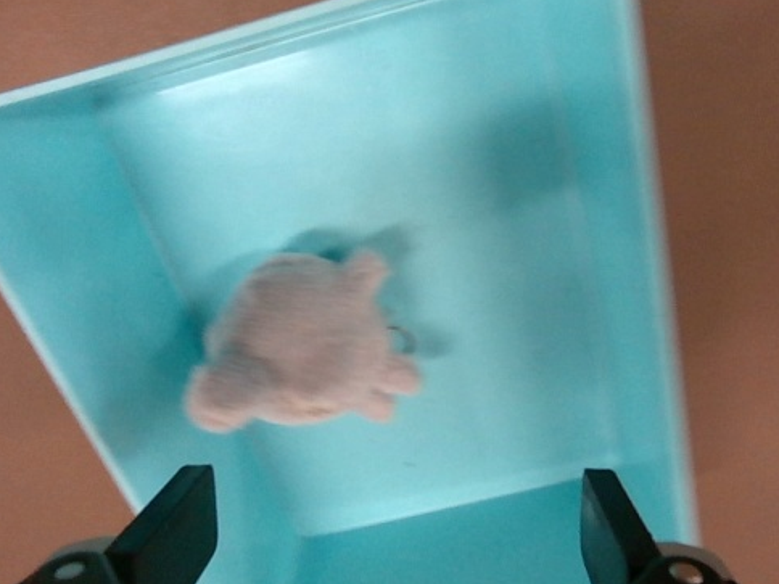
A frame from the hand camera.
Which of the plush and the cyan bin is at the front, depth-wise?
The cyan bin
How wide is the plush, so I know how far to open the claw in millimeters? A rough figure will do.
Approx. 89 mm
